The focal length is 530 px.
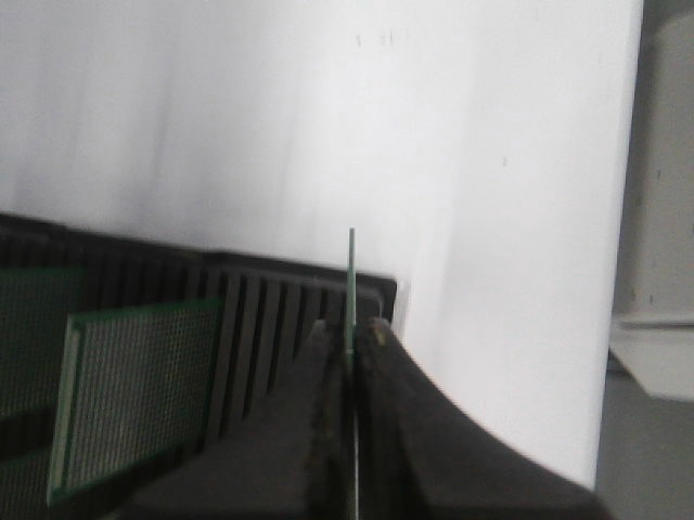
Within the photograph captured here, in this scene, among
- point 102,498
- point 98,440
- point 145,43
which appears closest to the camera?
point 98,440

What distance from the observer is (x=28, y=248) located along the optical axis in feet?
0.817

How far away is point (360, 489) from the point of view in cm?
10.2

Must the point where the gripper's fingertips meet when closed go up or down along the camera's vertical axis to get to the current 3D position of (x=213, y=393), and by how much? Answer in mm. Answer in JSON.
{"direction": "down", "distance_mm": 38}

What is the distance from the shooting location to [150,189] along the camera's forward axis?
28.2 centimetres

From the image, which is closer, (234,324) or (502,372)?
(234,324)

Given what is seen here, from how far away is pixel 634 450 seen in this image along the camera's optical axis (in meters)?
0.260

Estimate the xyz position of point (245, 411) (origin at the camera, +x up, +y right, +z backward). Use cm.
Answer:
(-7.9, -4.6, -24.4)

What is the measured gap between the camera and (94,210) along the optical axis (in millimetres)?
282

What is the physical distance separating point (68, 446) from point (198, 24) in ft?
0.695

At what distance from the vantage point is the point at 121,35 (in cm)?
28.6

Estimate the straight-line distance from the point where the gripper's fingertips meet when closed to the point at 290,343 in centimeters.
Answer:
12.8

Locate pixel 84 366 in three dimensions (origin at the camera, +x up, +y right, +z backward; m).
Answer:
(-0.043, -0.089, -0.181)

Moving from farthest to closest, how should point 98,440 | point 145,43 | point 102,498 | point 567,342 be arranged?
1. point 145,43
2. point 567,342
3. point 102,498
4. point 98,440

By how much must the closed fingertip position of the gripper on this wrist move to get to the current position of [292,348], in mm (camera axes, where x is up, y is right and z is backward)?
(-17, -25, -124)

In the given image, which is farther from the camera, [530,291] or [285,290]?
[530,291]

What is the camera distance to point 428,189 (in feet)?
0.899

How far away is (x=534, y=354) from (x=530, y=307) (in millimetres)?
23

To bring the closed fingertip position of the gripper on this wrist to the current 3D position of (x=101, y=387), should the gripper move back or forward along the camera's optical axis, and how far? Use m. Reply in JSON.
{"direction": "forward", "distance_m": 0.072}

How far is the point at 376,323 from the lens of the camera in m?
0.117

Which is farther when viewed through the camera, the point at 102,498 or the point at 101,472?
the point at 102,498

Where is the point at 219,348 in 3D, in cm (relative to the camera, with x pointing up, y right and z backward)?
(-5.0, -5.9, -24.5)

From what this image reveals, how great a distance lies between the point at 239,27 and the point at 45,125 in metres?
0.115

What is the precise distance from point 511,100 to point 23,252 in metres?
0.247

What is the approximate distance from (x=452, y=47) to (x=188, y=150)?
0.485 feet

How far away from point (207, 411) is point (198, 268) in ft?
0.214

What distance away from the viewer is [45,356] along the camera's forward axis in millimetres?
232
